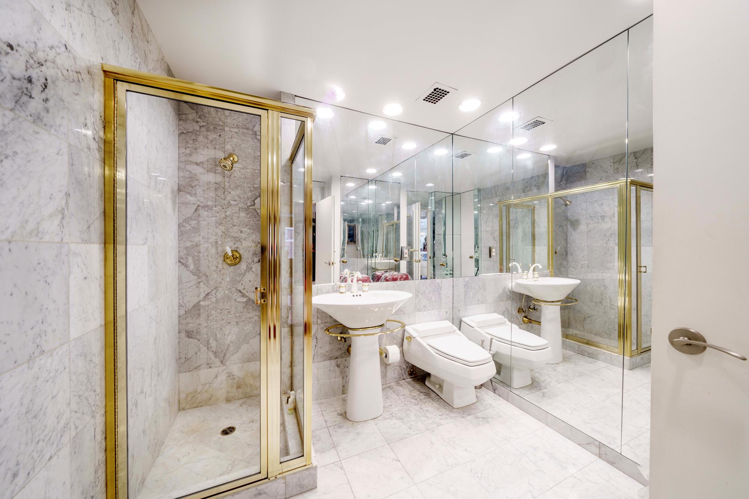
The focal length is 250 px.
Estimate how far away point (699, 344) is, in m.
0.598
